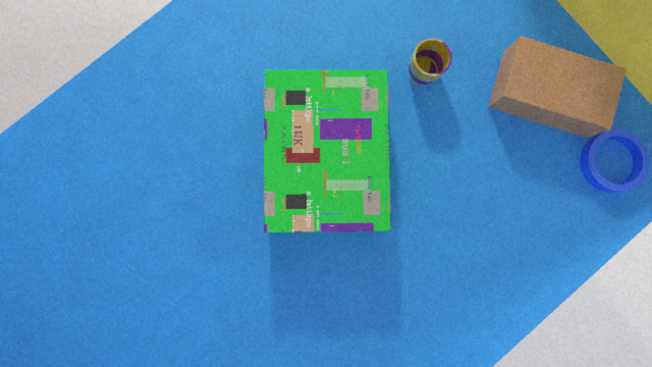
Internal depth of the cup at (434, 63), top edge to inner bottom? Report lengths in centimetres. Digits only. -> 6.2
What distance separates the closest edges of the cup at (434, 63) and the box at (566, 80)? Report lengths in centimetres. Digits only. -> 8.8
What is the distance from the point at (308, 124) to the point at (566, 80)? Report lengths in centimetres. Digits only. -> 39.2
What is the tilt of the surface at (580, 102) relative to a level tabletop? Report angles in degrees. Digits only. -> 0
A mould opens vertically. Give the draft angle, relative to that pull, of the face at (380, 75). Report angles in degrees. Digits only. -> 89
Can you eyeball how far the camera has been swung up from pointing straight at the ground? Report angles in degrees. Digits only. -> 5
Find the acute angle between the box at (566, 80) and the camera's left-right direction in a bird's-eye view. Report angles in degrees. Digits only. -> 17
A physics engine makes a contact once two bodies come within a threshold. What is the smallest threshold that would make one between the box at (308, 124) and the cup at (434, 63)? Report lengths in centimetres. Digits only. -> 4.5
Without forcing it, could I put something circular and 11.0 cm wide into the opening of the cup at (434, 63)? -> No
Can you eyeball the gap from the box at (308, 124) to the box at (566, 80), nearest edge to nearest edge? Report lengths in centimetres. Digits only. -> 17.4
